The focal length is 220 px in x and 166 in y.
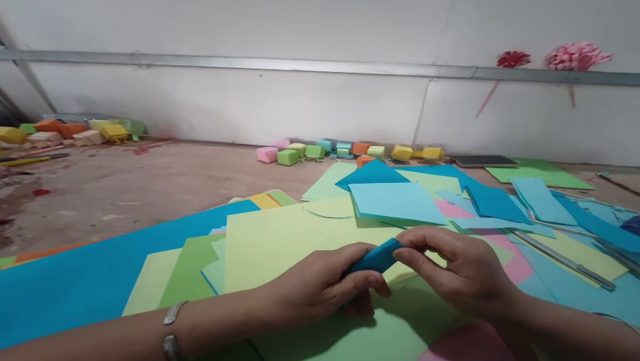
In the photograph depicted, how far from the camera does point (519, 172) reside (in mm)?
512

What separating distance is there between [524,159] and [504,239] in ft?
1.580

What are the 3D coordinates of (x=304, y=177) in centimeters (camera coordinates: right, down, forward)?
(-3.3, -1.0, 49.9)

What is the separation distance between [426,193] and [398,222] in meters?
0.125

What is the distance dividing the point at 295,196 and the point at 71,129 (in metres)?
0.762

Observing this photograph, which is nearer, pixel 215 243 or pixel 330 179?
pixel 215 243

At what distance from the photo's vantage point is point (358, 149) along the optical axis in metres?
0.568

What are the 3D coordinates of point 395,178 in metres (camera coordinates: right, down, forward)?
(0.164, -0.005, 0.457)

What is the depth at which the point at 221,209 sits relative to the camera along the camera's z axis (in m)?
0.396

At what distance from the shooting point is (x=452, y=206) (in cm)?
37.6

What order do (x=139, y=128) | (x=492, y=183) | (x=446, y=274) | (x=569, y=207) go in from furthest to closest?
(x=139, y=128)
(x=492, y=183)
(x=569, y=207)
(x=446, y=274)

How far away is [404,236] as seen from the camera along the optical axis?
0.667ft

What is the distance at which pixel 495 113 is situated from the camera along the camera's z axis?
1.728 feet

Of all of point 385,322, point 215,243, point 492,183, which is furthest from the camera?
point 492,183

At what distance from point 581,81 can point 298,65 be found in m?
0.633

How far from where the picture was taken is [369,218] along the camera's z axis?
34.8 cm

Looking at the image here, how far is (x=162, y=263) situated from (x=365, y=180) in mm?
356

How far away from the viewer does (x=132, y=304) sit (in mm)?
250

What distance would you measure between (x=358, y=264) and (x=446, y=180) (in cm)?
37.8

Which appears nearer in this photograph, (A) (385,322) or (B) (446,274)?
(B) (446,274)

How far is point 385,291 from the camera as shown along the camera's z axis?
21.8cm

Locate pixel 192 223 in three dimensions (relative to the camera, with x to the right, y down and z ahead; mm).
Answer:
(-193, 86, 363)

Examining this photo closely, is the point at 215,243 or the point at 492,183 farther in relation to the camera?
the point at 492,183
